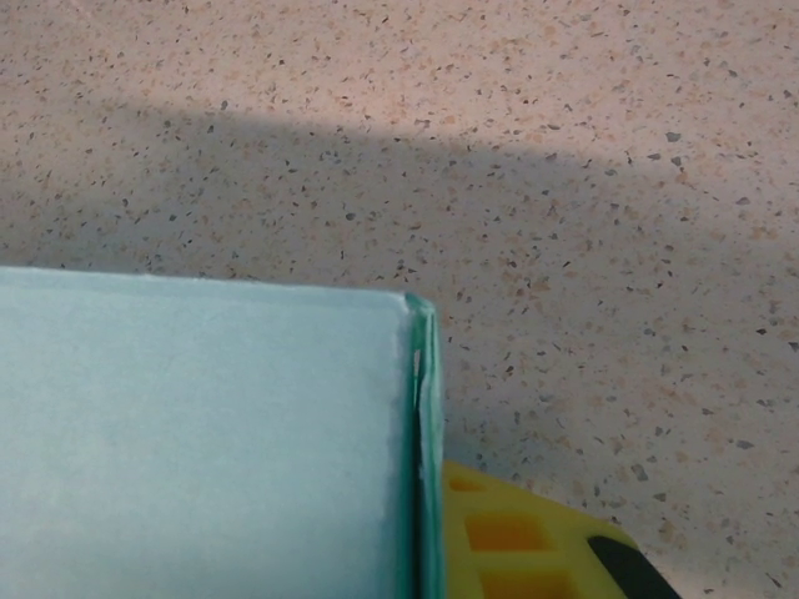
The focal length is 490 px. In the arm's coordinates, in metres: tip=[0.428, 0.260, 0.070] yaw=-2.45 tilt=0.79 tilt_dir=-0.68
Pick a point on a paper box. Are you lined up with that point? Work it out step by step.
Paper box: pixel (215, 439)
Going straight down, the gripper lands at: (408, 485)
Error right in the image: about -0.013 m
Error up in the image: about 0.007 m
Image right, in the arm's axes = (cos(yaw), sin(yaw)) = (cos(-2.45), sin(-2.45)) = (-0.770, -0.638)
Image up, in the arm's axes = (-sin(yaw), cos(yaw)) = (0.638, -0.770)
Move = error right * image right + error up * image up = -0.013 * (-0.770, -0.638) + 0.007 * (0.638, -0.770) = (0.014, 0.003) m
Goal = tip + move = (0.428, 0.260) + (0.014, 0.003) = (0.442, 0.263) m
Length of the move = sqrt(0.014^2 + 0.003^2) = 0.014 m
Lined up (within 0.02 m)? 0.014 < 0.02, so yes
